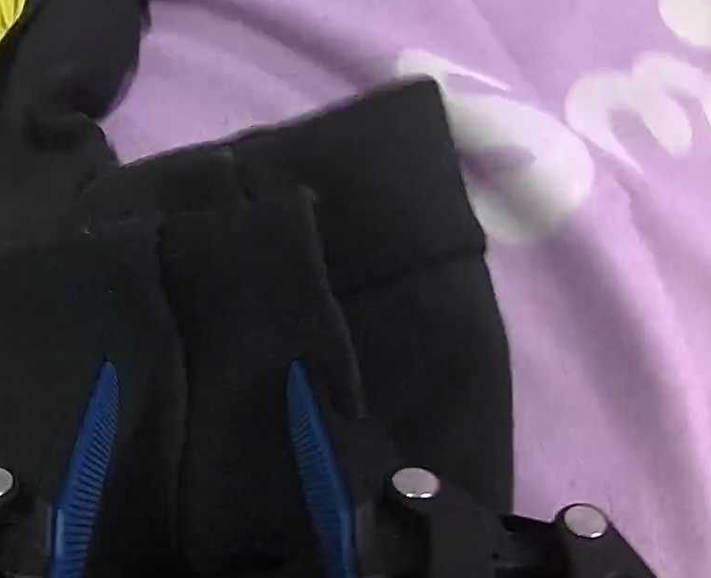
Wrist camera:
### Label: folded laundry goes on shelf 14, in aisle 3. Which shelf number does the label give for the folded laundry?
Shelf 14

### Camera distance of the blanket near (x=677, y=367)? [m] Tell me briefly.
The blanket near (x=677, y=367) sits about 0.120 meters away.

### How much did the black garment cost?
Can't tell from the photo.

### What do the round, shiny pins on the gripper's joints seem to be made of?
They seem to be made of metal.

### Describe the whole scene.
A black piece of clothing lies on a light purple cloth with white markings. Two blue, ridged gripper fingers reach in from the bottom over the black fabric, and a bit of yellow shows in the top left corner.

